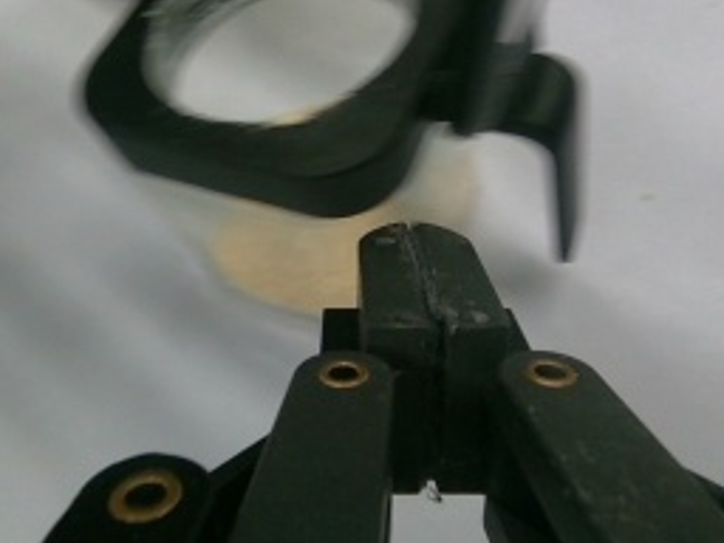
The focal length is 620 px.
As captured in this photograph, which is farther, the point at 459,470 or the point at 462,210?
the point at 462,210

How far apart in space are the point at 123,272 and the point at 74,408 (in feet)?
0.152

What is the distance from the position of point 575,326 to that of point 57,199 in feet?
0.616

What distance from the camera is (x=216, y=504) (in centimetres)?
5.8

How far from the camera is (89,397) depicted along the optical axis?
0.617 feet

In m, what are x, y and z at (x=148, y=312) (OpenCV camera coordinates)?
(-0.068, 0.013, 0.198)

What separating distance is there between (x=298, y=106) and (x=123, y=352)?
106 mm

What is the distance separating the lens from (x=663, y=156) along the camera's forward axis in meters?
0.187

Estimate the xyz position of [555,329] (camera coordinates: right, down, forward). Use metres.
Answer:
(0.053, 0.016, 0.168)

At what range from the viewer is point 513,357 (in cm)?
7.3

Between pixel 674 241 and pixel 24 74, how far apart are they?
0.269 meters

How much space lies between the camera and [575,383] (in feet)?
0.226

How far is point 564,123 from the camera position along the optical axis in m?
0.122

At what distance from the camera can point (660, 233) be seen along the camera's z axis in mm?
175

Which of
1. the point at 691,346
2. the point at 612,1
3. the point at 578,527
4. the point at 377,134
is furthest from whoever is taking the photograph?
the point at 612,1

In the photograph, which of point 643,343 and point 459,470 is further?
point 643,343

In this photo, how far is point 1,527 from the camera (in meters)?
0.174

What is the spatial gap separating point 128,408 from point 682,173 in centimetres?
17.9

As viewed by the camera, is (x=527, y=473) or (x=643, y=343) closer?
(x=527, y=473)

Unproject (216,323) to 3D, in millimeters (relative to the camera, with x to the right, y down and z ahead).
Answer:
(-45, 16, 191)

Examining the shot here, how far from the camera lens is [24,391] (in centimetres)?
19.3

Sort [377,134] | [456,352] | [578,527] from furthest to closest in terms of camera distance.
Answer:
1. [377,134]
2. [456,352]
3. [578,527]

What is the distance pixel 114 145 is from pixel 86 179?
0.122m
